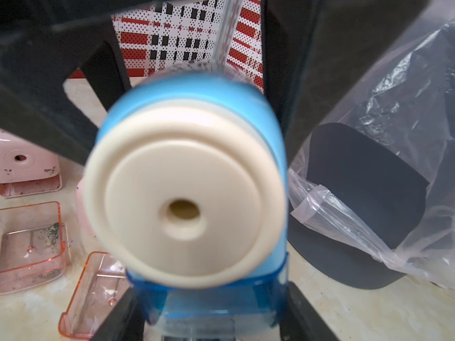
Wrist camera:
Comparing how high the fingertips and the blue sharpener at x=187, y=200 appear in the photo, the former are lower.
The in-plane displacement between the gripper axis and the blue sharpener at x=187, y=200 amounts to 0.6 cm to the left and 5.6 cm up.
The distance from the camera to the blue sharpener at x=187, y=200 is 5.7 cm.
